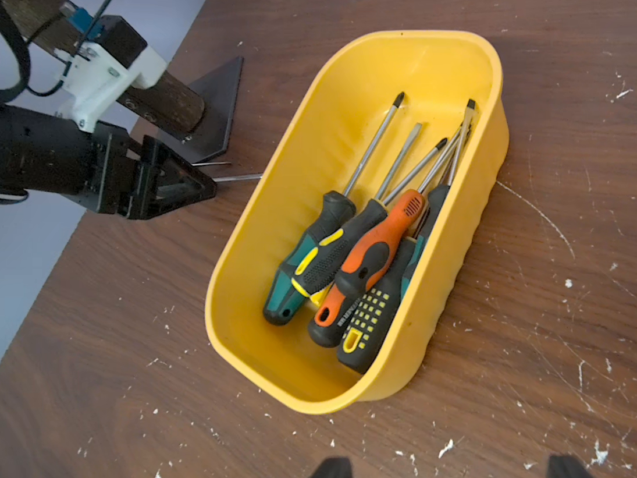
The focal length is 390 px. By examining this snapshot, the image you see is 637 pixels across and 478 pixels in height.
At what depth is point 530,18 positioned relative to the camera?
0.315 meters

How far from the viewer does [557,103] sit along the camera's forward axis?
0.266 meters

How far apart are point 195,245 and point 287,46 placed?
263 mm

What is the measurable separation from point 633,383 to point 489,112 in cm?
16.9

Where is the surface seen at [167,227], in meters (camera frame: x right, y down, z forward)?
(-0.169, -0.012, 0.543)

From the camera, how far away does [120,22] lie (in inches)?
16.22

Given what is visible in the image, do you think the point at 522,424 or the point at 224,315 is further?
the point at 224,315

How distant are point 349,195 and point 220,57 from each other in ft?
1.301

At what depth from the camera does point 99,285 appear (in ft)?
1.932

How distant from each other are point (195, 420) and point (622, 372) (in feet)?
1.134

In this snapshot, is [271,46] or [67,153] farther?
[271,46]

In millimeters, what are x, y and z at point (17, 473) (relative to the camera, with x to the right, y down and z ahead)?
(-310, 239, 524)

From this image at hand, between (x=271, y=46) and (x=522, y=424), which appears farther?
(x=271, y=46)

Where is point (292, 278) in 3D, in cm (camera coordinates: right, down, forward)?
(-1.5, 2.7, 30.0)

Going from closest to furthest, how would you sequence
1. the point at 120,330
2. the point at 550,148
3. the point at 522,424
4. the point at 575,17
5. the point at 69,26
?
the point at 522,424, the point at 550,148, the point at 575,17, the point at 69,26, the point at 120,330

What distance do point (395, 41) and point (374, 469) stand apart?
287 mm

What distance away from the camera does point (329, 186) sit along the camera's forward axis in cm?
35.6

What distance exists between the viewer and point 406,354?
0.232 meters

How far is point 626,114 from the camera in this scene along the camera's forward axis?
0.752ft

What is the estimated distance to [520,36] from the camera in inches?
12.36

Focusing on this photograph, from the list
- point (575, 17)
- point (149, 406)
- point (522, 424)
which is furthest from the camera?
point (149, 406)

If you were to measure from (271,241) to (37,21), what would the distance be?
0.309 metres

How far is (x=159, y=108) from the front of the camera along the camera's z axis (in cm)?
54.6
